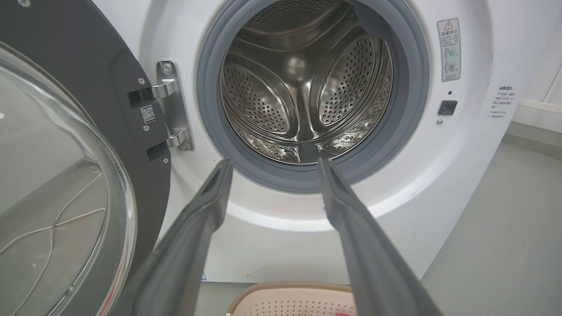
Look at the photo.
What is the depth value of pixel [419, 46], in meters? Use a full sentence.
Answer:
From where the picture was taken, pixel [419, 46] is about 0.282 meters away.
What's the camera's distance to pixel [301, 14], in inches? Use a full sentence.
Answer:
Pixel [301, 14] has a depth from the camera of 22.7 inches.
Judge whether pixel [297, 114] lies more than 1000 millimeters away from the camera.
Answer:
no
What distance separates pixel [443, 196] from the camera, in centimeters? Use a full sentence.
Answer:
The distance between the lens and pixel [443, 196] is 38.6 centimeters.
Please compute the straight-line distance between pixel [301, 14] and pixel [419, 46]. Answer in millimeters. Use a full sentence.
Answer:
The vector from pixel [301, 14] to pixel [419, 46] has a length of 392 millimeters.
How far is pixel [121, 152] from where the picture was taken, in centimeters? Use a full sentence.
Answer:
Pixel [121, 152] appears at a camera distance of 25.0 centimeters.
